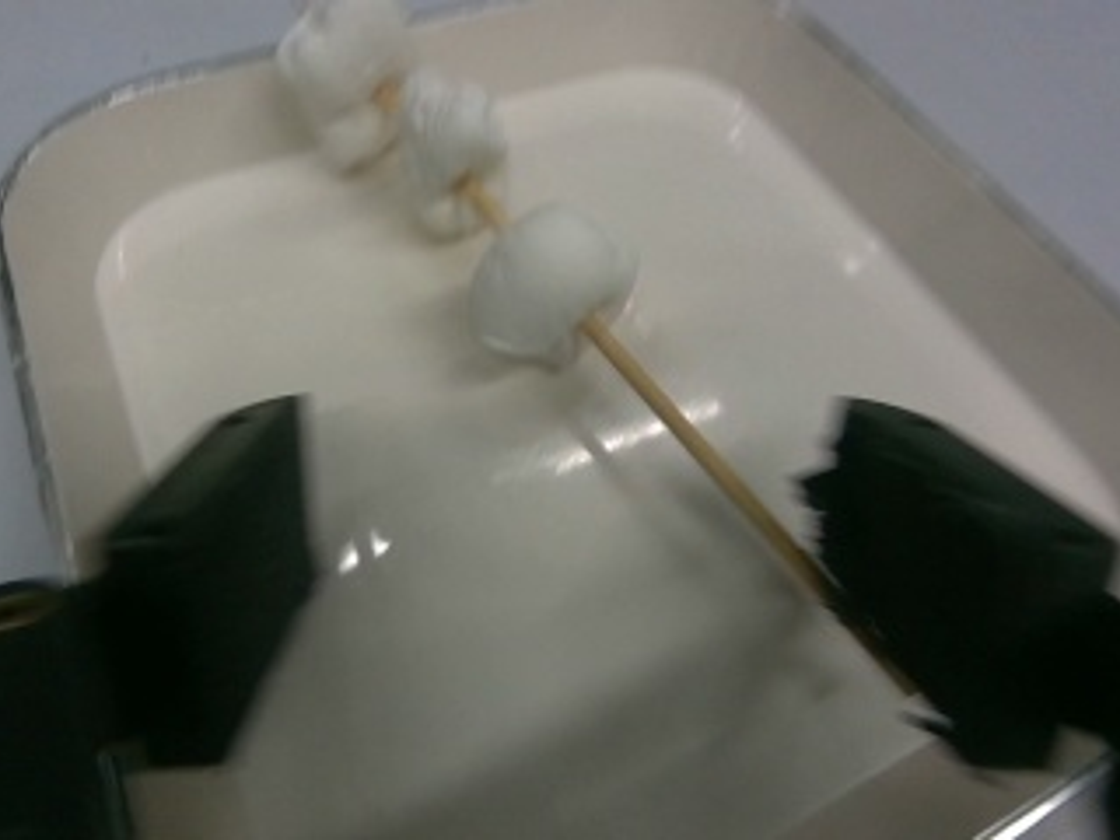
- width of the white marshmallow @ [554, 271] (millimetres)? Reply in plain English.
- Approximately 16 mm.
- Can you estimate how long the white marshmallow @ [554, 271] is (millimetres)? Reply in plain English.
- 23 mm end to end.
- Give me the depth of the shallow white tray. Answer in millimetres. Reply in plain English.
- The camera is 101 mm from the shallow white tray.
